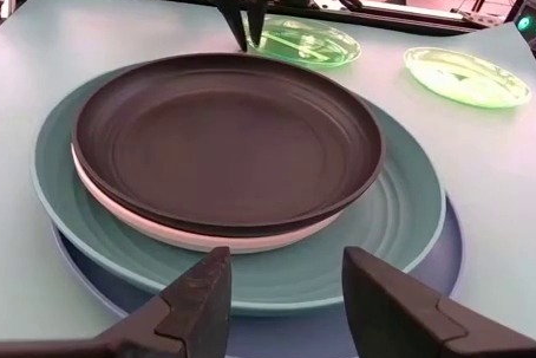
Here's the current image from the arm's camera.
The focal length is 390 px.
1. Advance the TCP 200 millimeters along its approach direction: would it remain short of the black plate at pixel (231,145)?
nope
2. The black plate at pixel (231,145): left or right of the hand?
left
